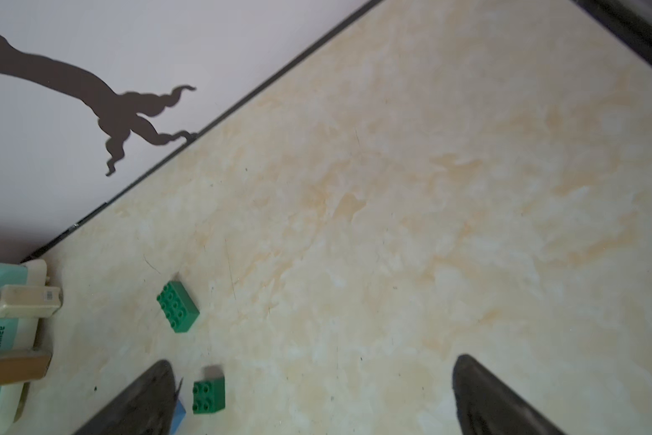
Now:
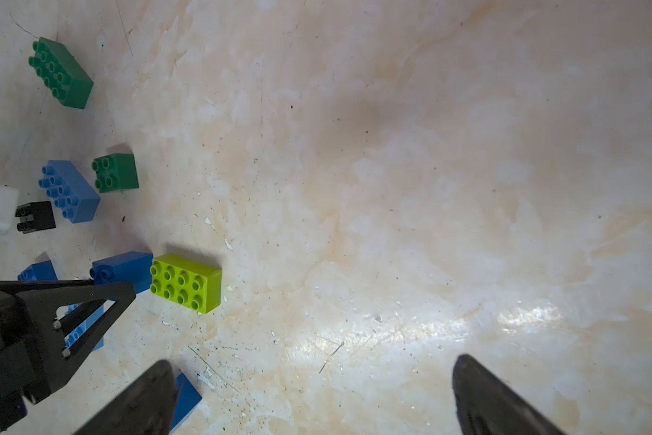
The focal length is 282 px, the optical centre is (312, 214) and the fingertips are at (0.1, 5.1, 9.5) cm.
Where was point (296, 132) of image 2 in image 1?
[366, 380]
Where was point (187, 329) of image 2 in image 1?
out of view
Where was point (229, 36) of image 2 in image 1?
[312, 299]
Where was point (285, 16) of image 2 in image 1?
[353, 293]
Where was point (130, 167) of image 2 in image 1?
[221, 389]
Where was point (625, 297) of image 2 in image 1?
out of view
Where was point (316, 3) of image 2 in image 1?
[376, 289]
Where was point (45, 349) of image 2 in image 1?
out of view
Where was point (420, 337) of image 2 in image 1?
out of view
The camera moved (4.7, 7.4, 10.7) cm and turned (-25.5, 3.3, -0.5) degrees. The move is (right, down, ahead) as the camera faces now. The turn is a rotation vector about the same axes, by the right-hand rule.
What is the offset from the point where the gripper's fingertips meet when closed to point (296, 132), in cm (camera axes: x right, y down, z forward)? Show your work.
In image 1: (366, 380)
Lens distortion: small, but non-square pixels can throw off triangulation
Depth by eye ≈ 21.0 cm
Right of the camera ≈ -1.2 cm
Down from the camera ≈ -5.6 cm
From the fingertips = (right, down, depth) - fingertips = (-1.2, -5.6, 21.0) - (0.1, 5.1, 9.5) = (-1.3, -10.7, 11.5) cm
Would closing now pinch that exact spot? no
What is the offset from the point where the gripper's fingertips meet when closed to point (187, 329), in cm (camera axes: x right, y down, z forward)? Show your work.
In image 1: out of view, so can't triangulate
Depth by eye ≈ 27.8 cm
Right of the camera ≈ -12.4 cm
Down from the camera ≈ 10.6 cm
From the fingertips = (right, down, depth) - fingertips = (-12.4, 10.6, 27.8) - (0.1, 5.1, 9.5) = (-12.5, 5.5, 18.3) cm
Would closing now pinch that exact spot? no
